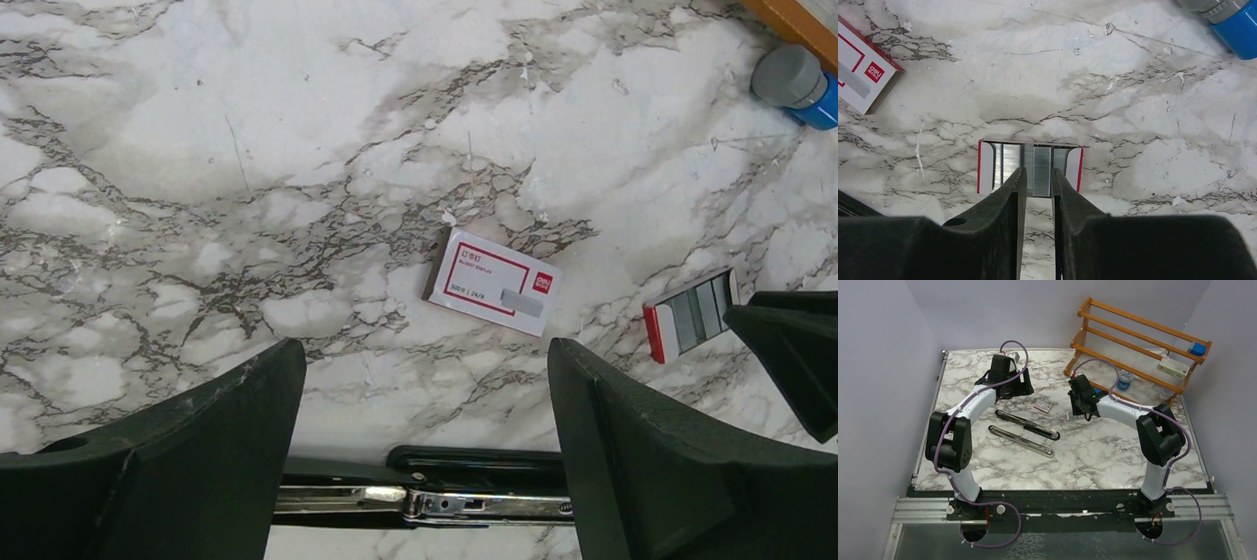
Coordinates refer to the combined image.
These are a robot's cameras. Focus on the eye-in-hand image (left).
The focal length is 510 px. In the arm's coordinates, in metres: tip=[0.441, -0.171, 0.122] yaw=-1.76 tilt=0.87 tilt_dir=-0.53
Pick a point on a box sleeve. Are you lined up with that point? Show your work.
Box sleeve: at (493, 281)
Where the gripper would land if lowered vertically: (358, 312)
Gap right in the picture ≈ 0.067 m
Gap up in the picture ≈ 0.013 m
Picture right, in the arm's axes = (cos(yaw), sin(yaw)) = (cos(-1.76), sin(-1.76)) = (-0.188, -0.982)
Picture up, in the arm's axes = (-sin(yaw), cos(yaw)) = (0.982, -0.188)
Move = gap right × picture right + gap up × picture up = 0.067 × (-0.188, -0.982) + 0.013 × (0.982, -0.188) = (0.000, -0.068) m
New position = tip + move = (0.441, -0.171) + (0.000, -0.068) = (0.441, -0.239) m
Length of the move = √(0.000² + (-0.068)²) = 0.068 m
Lined up (within 0.02 m)? 0.068 ≥ 0.02, so no
